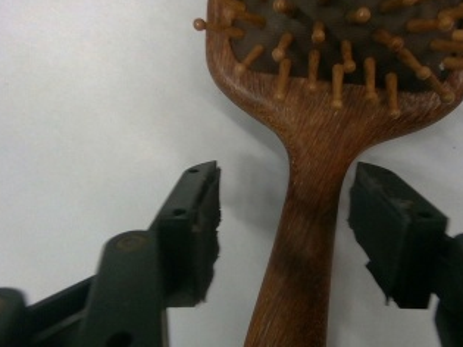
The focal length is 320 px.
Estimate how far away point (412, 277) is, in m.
0.068
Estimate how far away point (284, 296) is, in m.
0.089
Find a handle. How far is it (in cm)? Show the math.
Position in the image: (290, 316)
Edges: (272, 249), (332, 265)
Apparent size = sqrt((332 - 272)^2 + (265 - 249)^2) = 62 px
Physical size: about 1.7 cm
Depth = focal length * physical size / apparent size = 320 * 1.7 / 62 = 8.8 cm
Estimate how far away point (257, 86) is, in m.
0.079
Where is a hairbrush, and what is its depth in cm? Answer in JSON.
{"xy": [349, 68], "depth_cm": 7.0}
